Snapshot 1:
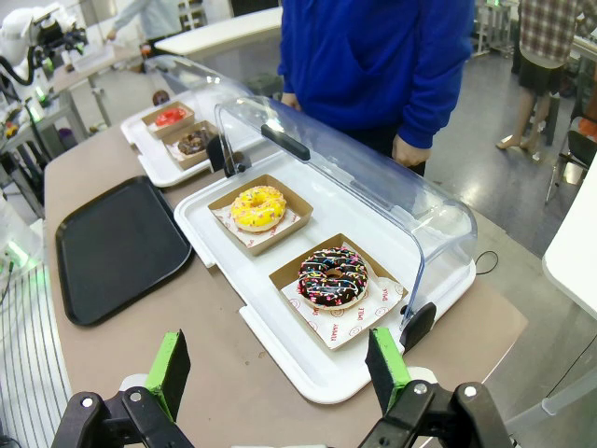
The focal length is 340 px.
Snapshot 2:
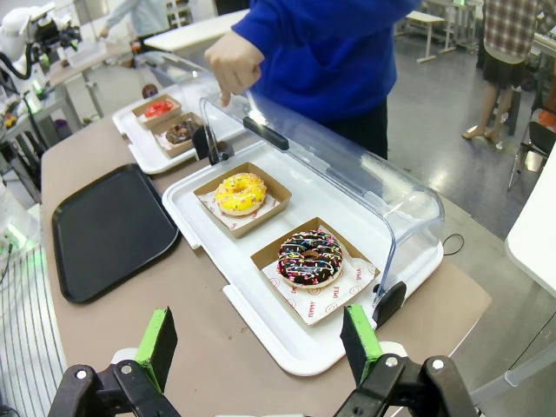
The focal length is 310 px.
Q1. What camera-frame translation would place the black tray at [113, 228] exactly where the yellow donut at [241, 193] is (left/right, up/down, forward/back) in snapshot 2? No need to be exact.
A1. right: 27 centimeters / up: 7 centimeters / back: 3 centimeters

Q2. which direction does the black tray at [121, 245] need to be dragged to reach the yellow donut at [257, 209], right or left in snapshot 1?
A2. right

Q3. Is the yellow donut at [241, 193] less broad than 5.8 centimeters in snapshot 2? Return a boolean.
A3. false

